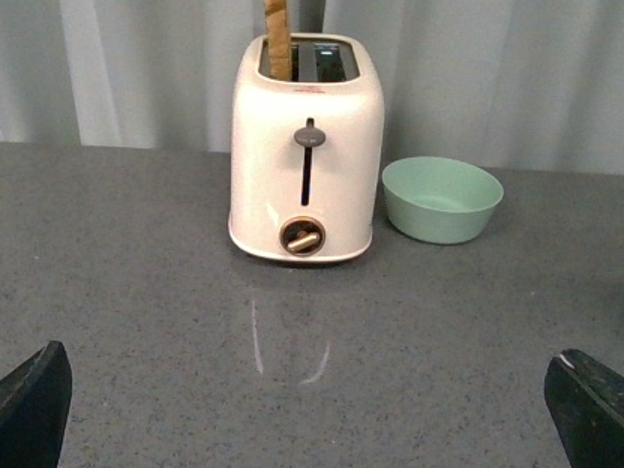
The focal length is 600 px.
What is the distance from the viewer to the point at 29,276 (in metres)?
0.518

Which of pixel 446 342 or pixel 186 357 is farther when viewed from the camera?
pixel 446 342

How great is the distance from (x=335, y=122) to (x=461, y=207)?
249mm

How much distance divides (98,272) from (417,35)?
1.428 ft

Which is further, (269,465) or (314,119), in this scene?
(314,119)

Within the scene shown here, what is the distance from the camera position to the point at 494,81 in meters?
0.706

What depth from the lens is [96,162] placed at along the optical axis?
0.736 metres

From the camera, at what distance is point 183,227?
0.606 m

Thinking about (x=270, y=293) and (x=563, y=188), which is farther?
(x=563, y=188)

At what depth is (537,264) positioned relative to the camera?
590mm

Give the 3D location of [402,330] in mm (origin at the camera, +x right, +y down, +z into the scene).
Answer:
(72, 78, 491)

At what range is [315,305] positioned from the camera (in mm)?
509

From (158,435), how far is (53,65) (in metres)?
0.537

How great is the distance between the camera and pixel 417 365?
1.500 feet

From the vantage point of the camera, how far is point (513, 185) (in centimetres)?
74.1

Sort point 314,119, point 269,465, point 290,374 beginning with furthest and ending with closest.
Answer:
point 314,119, point 290,374, point 269,465

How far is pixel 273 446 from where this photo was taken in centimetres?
38.1

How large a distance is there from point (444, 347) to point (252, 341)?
14.9 cm

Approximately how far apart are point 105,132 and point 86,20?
142 mm

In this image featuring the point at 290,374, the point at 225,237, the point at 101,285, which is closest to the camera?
the point at 290,374

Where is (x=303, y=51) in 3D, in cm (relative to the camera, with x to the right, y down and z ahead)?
(-0.9, -18.6, 61.5)

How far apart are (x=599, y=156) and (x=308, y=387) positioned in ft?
1.742

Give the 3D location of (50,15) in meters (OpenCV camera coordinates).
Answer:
(-0.313, -0.262, 0.690)
